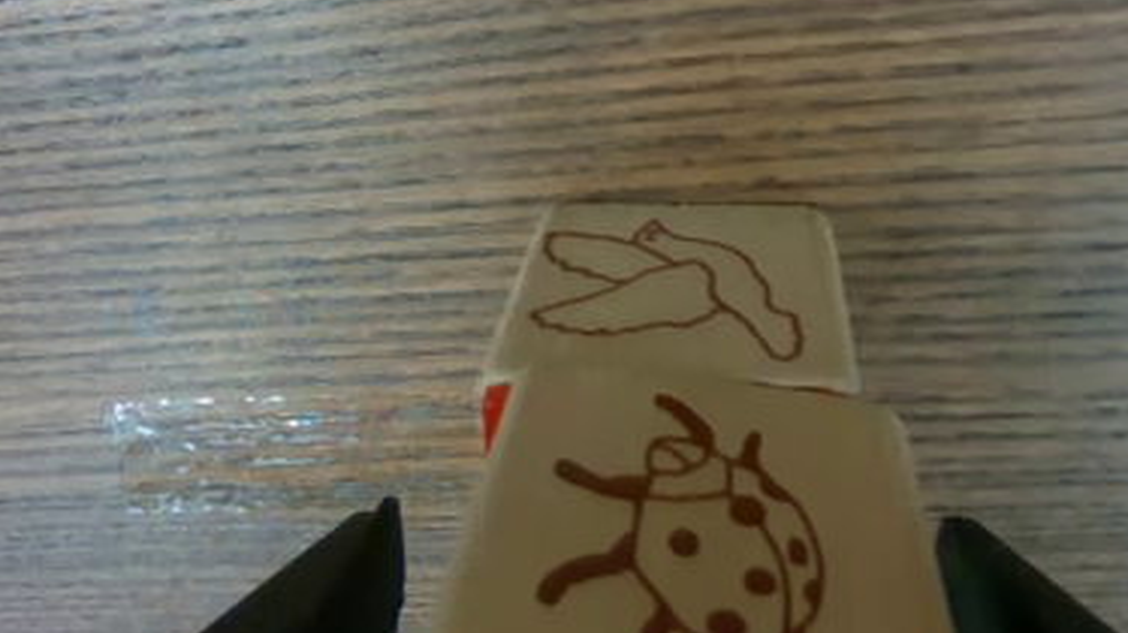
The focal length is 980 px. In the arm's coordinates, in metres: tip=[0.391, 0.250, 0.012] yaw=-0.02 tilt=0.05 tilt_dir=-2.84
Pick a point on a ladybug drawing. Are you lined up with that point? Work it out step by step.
Ladybug drawing: at (689, 553)
Where the gripper would land: (673, 422)
Gap right in the image ≈ 0.003 m
Gap up in the image ≈ 0.027 m (measured parallel to the ground, though from here the point appears below the landing spot)
Image right, in the arm's axes = (cos(yaw), sin(yaw)) = (cos(-0.02), sin(-0.02)) = (1.000, -0.020)
Image up, in the arm's axes = (-sin(yaw), cos(yaw)) = (0.020, 1.000)
Move = gap right × image right + gap up × image up = 0.003 × (1.000, -0.020) + 0.027 × (0.020, 1.000) = (0.004, 0.027) m
Goal = tip + move = (0.391, 0.250) + (0.004, 0.027) = (0.395, 0.277) m
Length of the move = √(0.004² + 0.027²) = 0.027 m
Lined up (within 0.02 m)? 0.027 ≥ 0.02, so no
